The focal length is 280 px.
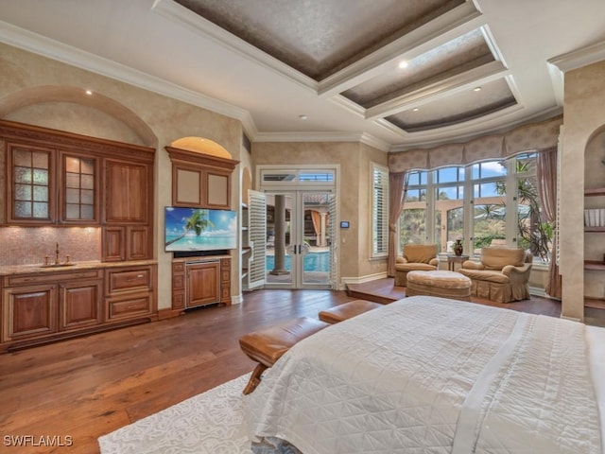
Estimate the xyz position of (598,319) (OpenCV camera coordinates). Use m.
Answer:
(3.54, 1.10, 3.35)

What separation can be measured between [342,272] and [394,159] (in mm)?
3146

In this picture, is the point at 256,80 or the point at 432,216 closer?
the point at 256,80

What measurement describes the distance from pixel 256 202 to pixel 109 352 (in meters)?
3.63

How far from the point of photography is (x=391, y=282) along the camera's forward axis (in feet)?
21.0

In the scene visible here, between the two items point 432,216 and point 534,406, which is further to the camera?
point 432,216

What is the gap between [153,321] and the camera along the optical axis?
405 cm

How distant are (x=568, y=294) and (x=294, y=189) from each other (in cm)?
469

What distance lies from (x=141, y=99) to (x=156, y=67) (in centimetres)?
55

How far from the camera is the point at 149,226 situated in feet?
14.0

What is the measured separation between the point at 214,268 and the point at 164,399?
8.56ft

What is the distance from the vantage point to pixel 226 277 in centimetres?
487

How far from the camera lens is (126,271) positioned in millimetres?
3840

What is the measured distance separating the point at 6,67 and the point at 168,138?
5.66 feet

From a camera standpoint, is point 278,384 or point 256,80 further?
point 256,80

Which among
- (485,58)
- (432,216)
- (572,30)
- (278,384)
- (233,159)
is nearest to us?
(278,384)

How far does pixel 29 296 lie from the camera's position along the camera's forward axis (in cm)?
314

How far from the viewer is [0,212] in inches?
122

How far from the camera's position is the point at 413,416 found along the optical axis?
1030 millimetres

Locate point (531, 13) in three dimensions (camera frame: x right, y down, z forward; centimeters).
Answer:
(222, -206, 271)

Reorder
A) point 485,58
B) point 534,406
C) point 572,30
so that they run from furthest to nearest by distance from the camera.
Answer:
1. point 485,58
2. point 572,30
3. point 534,406

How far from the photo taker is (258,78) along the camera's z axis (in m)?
3.88

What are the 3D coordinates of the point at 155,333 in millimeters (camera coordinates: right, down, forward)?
(-1890, 1368, 3604)
